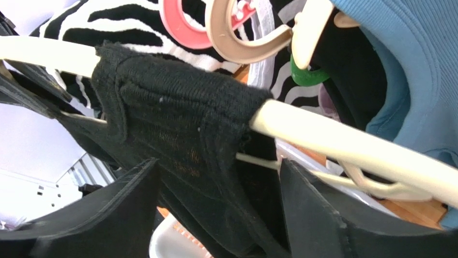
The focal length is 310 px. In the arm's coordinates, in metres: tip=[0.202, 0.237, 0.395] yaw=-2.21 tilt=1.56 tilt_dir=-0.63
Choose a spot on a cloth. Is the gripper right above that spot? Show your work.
Cloth: at (447, 13)
Spot straight below the gripper: (218, 165)
Error right in the image: about 0.126 m
Error up in the image: about 0.071 m
Image right, in the arm's axes = (cos(yaw), sin(yaw)) = (cos(-2.21), sin(-2.21)) = (-0.597, -0.803)
Image up, in the arm's axes = (-sin(yaw), cos(yaw)) = (0.803, -0.597)
Move = error right * image right + error up * image up = 0.126 * (-0.597, -0.803) + 0.071 * (0.803, -0.597) = (-0.018, -0.144) m
Target = tip + move = (0.202, 0.237) + (-0.018, -0.144) = (0.184, 0.093) m
Length of the move = sqrt((-0.018)^2 + (-0.144)^2) = 0.145 m
Lined up (within 0.02 m)? 0.145 >= 0.02, so no
